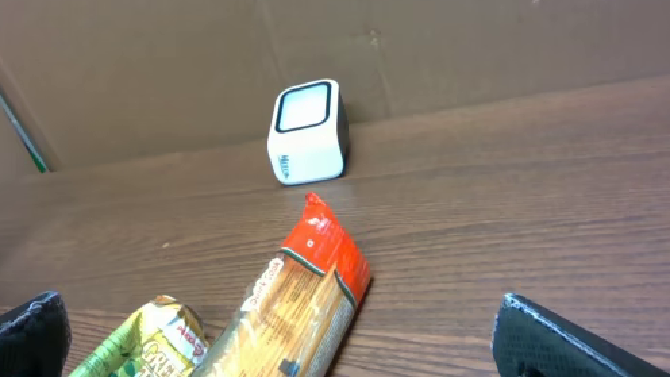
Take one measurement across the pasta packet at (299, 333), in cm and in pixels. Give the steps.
Physical span: about 7.0 cm
Opposite edges: (245, 297), (333, 356)
Span in the image = sqrt((333 - 245)^2 + (356 - 297)^2) = 106 px
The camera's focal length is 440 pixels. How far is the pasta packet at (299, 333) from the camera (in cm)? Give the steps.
Depth = focal length * physical span / span in the image = 440 * 7.0 / 106 = 29.1 cm
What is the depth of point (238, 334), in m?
0.279
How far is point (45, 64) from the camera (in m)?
0.883
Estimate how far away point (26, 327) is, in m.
0.080
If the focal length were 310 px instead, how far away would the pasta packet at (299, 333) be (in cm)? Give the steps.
Depth = focal length * physical span / span in the image = 310 * 7.0 / 106 = 20.5 cm
